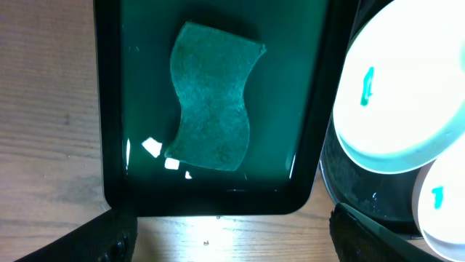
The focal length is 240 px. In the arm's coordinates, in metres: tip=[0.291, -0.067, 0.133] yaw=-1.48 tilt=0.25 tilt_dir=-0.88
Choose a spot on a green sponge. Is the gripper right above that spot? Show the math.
Green sponge: pixel (211, 105)
Going straight down, the gripper lands at: (206, 130)
Offset right in the image ≈ 0.005 m
Offset up in the image ≈ 0.021 m
Image right, in the arm's axes = (cos(yaw), sin(yaw)) = (cos(-1.48), sin(-1.48)) = (0.091, -0.996)
Image up, in the arm's axes = (-sin(yaw), cos(yaw)) = (0.996, 0.091)
Move = offset right * image right + offset up * image up = 0.005 * (0.091, -0.996) + 0.021 * (0.996, 0.091) = (0.021, -0.003) m
Target = tip + move = (0.291, -0.067) + (0.021, -0.003) = (0.312, -0.070) m
Length of the move = sqrt(0.021^2 + (-0.003)^2) = 0.021 m
Lined up (within 0.02 m)? 0.021 >= 0.02, so no
